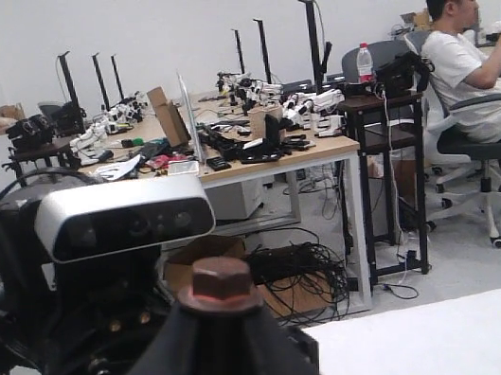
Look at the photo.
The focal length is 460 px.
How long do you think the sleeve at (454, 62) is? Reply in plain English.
Looks like 0.7 ft.
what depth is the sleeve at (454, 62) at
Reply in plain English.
6.8 ft from the camera.
